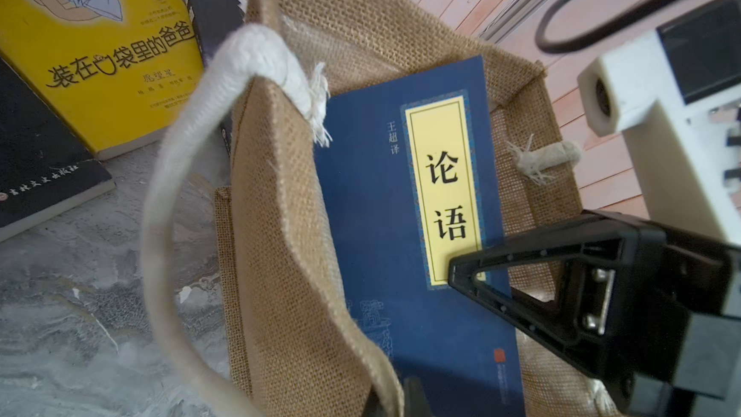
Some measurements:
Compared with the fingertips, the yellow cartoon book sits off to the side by 0.242 m to the left.
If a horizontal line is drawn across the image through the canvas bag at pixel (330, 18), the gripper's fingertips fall below it.
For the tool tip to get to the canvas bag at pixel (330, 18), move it 0.027 m to the left, 0.107 m up and 0.078 m forward.
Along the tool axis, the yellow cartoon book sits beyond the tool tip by 0.209 m.
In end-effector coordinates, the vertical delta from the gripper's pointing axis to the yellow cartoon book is 0.116 m up.
